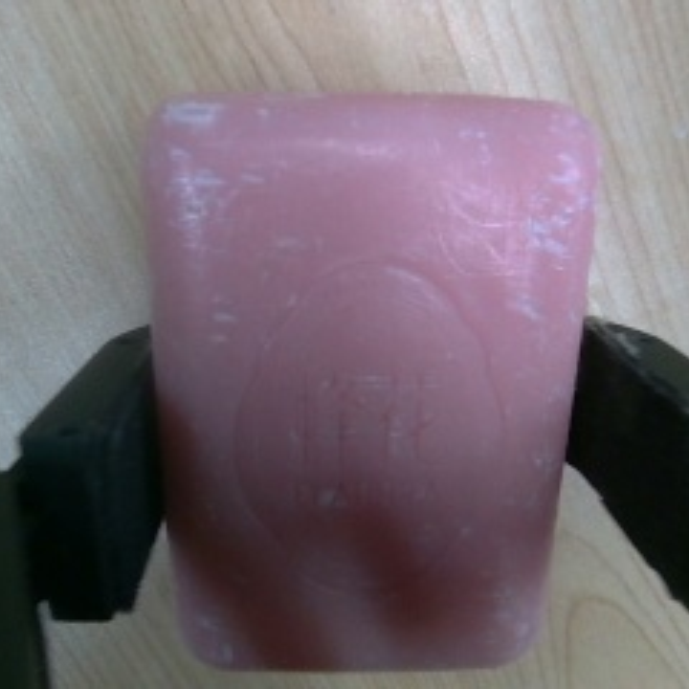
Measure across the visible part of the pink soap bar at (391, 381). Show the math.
Actual span ≈ 4.6 cm
Endpoints: (159, 381), (572, 381)
Span in the image = 572 − 159 = 413 px
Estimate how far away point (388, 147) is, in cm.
6.1
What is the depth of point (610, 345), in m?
0.077
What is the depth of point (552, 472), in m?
0.072
